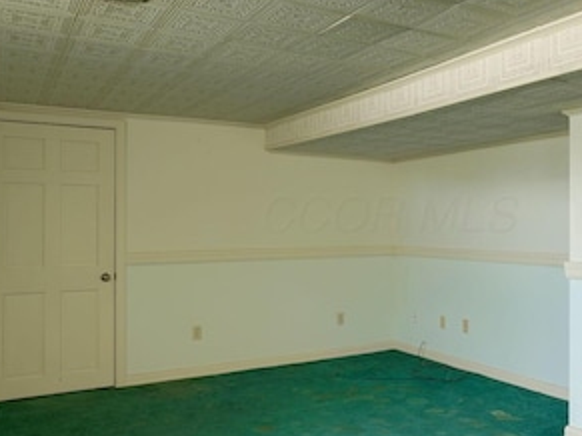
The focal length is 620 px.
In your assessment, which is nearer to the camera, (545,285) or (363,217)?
(545,285)

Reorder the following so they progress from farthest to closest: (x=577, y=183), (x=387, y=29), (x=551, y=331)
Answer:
(x=551, y=331), (x=577, y=183), (x=387, y=29)

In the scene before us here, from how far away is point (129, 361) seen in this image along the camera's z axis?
18.1 ft

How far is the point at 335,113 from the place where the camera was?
469 centimetres

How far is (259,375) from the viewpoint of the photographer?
224 inches

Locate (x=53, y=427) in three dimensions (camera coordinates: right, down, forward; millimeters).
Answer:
(-1560, 1406, 4479)

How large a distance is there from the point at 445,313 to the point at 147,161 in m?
3.11

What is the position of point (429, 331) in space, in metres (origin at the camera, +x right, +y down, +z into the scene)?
(1.42, 1.15, 6.15)

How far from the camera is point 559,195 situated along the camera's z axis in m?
4.67

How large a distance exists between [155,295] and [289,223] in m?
1.42

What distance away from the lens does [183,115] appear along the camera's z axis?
5469mm

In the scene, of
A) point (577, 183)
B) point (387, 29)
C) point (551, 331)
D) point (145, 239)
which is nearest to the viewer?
point (387, 29)

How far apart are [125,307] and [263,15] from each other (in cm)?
341

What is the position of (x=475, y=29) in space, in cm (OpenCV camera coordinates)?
(88, -90, 282)

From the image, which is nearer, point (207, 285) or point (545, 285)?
point (545, 285)

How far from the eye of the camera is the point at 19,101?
5040 millimetres

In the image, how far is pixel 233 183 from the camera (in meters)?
5.92

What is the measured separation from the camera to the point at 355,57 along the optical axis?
3.38m

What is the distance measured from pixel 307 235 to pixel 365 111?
7.20 feet

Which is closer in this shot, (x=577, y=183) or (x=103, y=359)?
(x=577, y=183)

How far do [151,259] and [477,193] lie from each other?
9.73 ft

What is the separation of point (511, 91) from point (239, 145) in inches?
128

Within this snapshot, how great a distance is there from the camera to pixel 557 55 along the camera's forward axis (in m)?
2.72
